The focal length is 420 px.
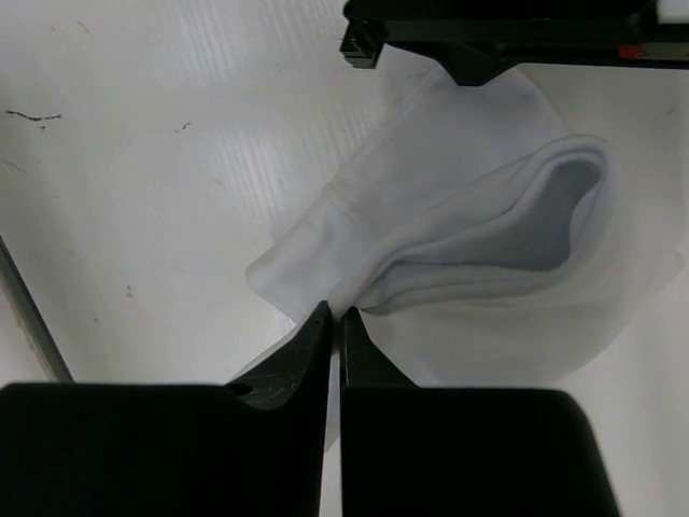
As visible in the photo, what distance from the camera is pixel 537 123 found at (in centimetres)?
20.7

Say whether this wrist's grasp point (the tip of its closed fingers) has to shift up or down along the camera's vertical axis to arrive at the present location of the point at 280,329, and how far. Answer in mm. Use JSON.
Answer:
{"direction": "down", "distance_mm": 28}

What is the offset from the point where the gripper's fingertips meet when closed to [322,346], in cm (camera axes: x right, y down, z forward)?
(-0.2, 0.3, -4.6)

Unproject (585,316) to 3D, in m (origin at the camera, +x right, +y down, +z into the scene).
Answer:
(0.126, 0.033, 0.229)

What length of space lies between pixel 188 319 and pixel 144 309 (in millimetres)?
34

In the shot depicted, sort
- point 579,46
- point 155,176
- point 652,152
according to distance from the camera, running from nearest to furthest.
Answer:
point 579,46, point 652,152, point 155,176

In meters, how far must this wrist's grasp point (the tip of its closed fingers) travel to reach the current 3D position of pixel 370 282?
0.097

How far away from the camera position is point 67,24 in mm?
241

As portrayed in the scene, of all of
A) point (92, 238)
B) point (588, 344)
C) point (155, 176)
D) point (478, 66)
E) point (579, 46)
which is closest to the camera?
point (579, 46)

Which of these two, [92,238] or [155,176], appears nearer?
[155,176]

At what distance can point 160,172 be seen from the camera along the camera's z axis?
0.257 metres

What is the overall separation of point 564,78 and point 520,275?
0.100 meters

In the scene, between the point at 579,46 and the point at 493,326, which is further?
the point at 493,326

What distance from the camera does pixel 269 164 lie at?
242mm

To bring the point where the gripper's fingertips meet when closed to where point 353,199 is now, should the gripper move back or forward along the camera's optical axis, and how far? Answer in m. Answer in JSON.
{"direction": "forward", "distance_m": 0.085}

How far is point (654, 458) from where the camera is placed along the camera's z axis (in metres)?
0.248

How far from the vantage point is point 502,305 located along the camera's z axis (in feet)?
0.769

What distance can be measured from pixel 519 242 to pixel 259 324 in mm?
166

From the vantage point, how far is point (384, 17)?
11.5 cm

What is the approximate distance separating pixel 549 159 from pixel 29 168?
0.318 m

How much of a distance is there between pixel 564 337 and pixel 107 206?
0.291 meters

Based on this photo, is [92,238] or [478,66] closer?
[478,66]

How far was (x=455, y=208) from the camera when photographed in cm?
22.5

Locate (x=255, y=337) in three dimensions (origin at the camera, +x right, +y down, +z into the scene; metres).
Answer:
(-0.065, 0.054, 0.279)

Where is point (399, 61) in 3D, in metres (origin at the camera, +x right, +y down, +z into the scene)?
(0.023, -0.098, 0.214)

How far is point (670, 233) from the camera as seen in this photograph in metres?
0.213
